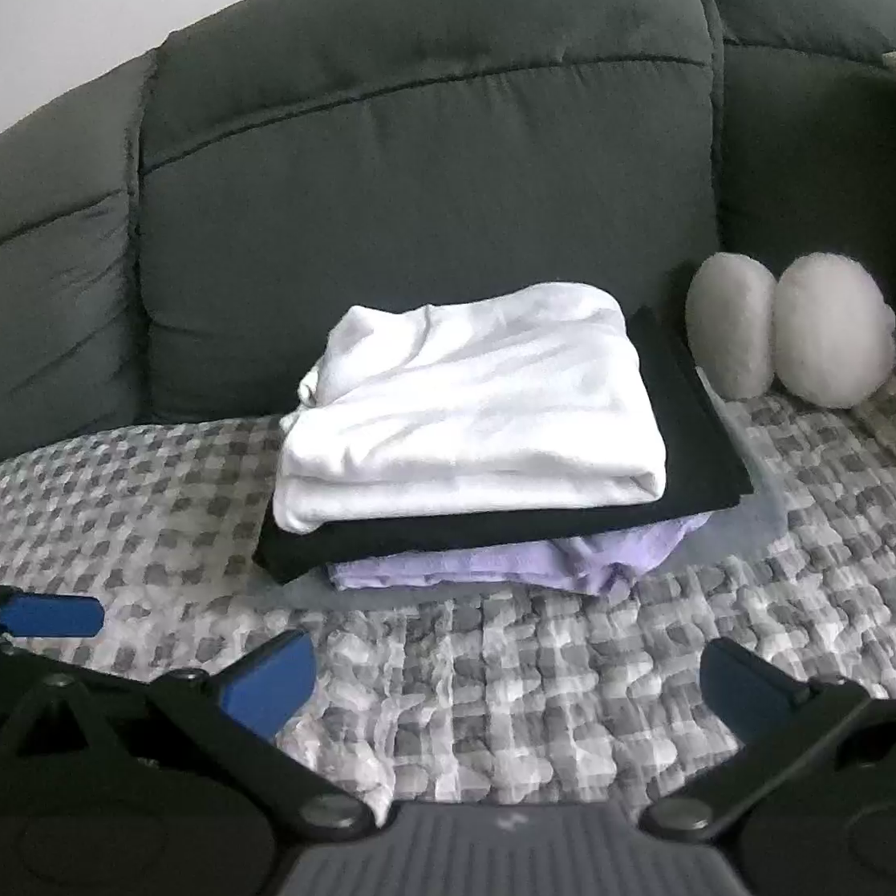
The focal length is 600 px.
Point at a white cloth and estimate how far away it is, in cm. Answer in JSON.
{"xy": [504, 403], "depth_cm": 27.5}
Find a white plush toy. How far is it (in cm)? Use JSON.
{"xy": [821, 326], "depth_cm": 34.8}
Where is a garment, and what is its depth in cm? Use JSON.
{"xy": [576, 565], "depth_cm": 28.1}
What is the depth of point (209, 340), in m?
0.481
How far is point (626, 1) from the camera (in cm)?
37.9
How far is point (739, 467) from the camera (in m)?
0.279
